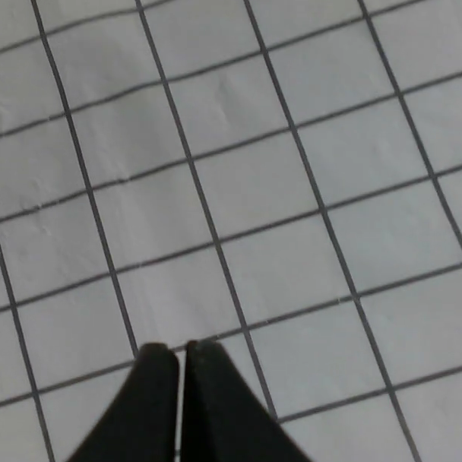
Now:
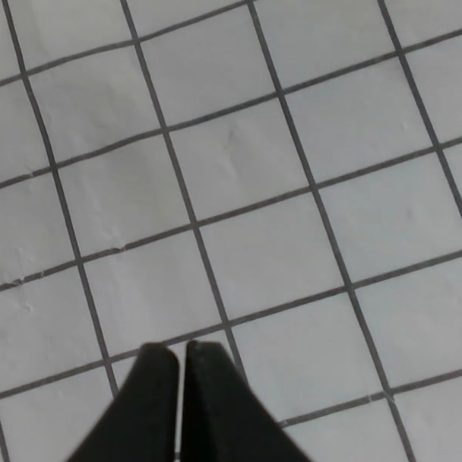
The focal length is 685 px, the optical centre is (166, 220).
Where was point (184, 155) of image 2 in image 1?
[181, 102]
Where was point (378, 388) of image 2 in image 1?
[347, 293]
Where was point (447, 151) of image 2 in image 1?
[407, 97]
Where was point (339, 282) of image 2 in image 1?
[314, 205]
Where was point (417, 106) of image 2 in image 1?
[381, 59]
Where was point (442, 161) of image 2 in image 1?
[403, 105]
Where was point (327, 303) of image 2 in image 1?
[303, 223]
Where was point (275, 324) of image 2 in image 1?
[259, 242]
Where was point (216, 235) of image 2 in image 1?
[208, 168]
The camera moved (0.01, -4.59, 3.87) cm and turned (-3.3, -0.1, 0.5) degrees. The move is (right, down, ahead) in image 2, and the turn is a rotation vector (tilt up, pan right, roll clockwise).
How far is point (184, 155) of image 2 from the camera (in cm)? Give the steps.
Same point in image 1: (181, 102)
Lens distortion: small
With the camera's turn undone = (181, 102) rotated by (3.3, 0.1, -0.5) degrees = (181, 61)
Disparity in y = 61 - 155 = -94 px
Pixels from centre = 61 - 220 = -159 px
Depth = (focal length * move down - pixels from centre * move ahead) / disparity = (685 * (-4.59) - (-159) * 3.87) / (-94) = (-3144.15 - (-615.33)) / (-94) = -2528.82 / (-94) = 26.9 cm
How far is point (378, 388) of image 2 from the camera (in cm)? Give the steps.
Same point in image 1: (347, 293)
Lens distortion: small
With the camera's turn undone = (347, 293) rotated by (3.3, 0.1, -0.5) degrees = (348, 252)
Disparity in y = 252 - 388 = -136 px
Pixels from centre = 252 - 220 = 32 px
Depth = (focal length * move down - pixels from centre * move ahead) / disparity = (685 * (-4.59) - 32 * 3.87) / (-136) = (-3144.15 - 123.84) / (-136) = -3267.99 / (-136) = 24.0 cm
